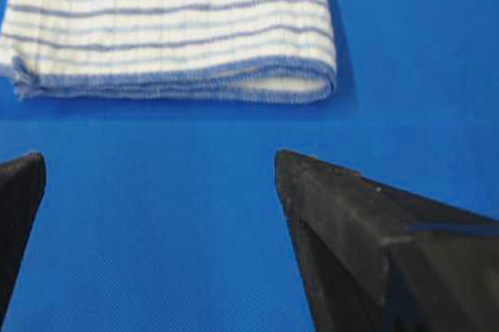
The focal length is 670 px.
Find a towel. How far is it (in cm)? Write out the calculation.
Location: (170, 3)
Edge pixels: (6, 2), (329, 8)
Apparent size = sqrt((329 - 6)^2 + (8 - 2)^2) = 323 px
Real size: about 17.7 cm
Distance = focal length * real size / apparent size = 670 * 17.7 / 323 = 36.7 cm
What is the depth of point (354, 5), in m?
0.380
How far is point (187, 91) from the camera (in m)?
0.341
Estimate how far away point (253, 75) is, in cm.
33.8
